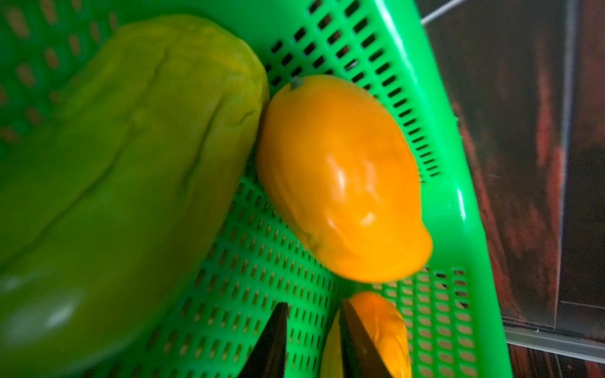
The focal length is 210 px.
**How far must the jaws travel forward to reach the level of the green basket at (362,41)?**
Depth-wise, along the approach, the green basket at (362,41) lies in front of the fingers by 5.5 centimetres.

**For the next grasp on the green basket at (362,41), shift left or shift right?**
The side of the gripper that the green basket at (362,41) is on is the right.

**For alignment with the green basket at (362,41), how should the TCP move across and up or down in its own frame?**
To line the gripper up with the green basket at (362,41) in its own frame, it should move 2.4 centimetres right and 10.2 centimetres up.

